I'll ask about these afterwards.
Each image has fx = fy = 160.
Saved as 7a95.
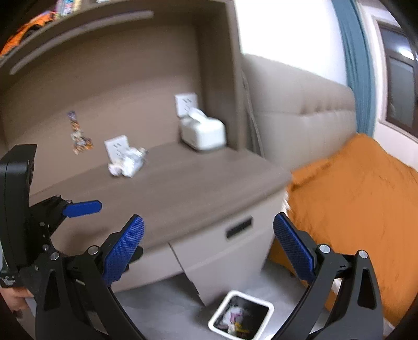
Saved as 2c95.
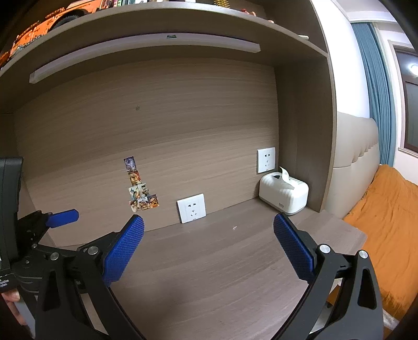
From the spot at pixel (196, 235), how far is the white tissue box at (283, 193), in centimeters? 29.4 centimetres.
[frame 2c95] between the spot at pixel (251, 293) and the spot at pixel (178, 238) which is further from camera The spot at pixel (178, 238).
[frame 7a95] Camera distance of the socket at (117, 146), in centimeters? 52.4 centimetres.
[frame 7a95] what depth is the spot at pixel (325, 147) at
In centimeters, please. 82.9 centimetres.
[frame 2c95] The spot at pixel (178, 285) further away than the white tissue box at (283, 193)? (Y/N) N.
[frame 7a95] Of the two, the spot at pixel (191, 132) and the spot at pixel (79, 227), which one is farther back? The spot at pixel (191, 132).
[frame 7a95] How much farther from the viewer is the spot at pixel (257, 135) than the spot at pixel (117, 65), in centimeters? 25.9 centimetres.
